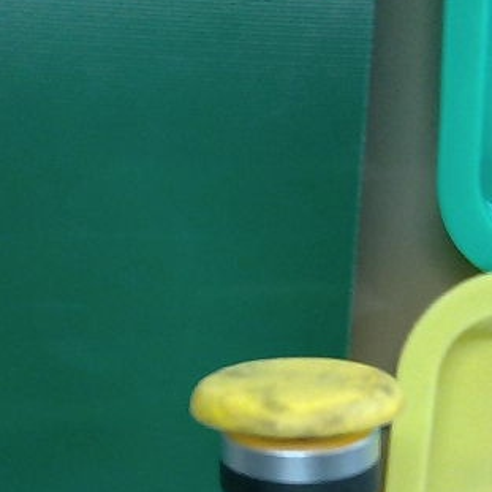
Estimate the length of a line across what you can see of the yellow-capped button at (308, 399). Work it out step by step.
Actual size ≈ 3.9 cm
Opposite edges: (190, 407), (398, 393)
Size in the image = √((398 − 190)² + (407 − 393)²) = 208 px
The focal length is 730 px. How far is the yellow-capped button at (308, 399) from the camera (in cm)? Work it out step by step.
Distance from the camera = focal length × actual size ÷ size in the image = 730 × 3.9 ÷ 208 = 13.7 cm
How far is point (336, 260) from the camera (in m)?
0.210
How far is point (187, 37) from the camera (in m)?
0.193
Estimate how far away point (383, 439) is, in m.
0.263
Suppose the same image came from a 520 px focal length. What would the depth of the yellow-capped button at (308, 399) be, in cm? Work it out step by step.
Distance from the camera = focal length × actual size ÷ size in the image = 520 × 3.9 ÷ 208 = 9.8 cm
